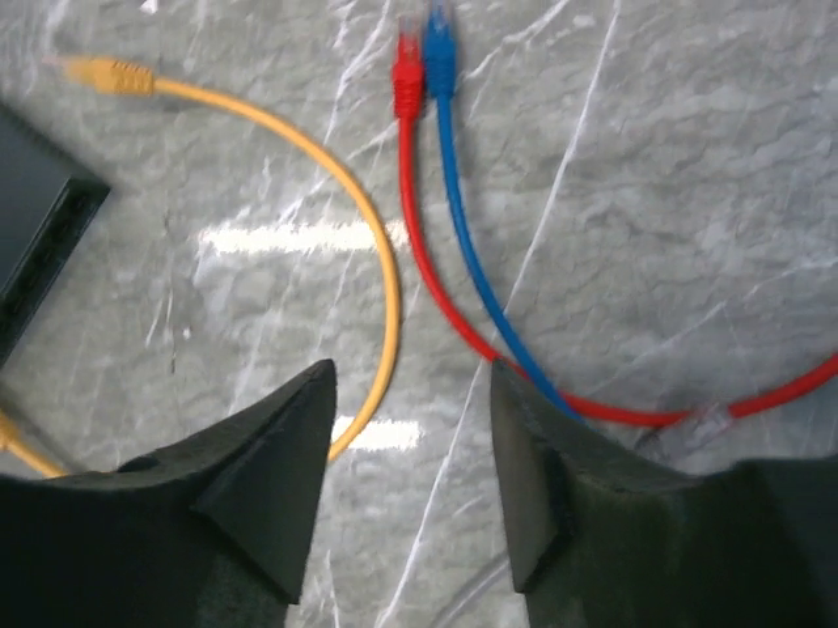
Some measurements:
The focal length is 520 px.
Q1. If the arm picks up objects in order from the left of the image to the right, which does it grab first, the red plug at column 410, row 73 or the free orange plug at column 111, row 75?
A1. The free orange plug

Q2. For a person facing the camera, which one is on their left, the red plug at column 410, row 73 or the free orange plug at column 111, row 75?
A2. The red plug

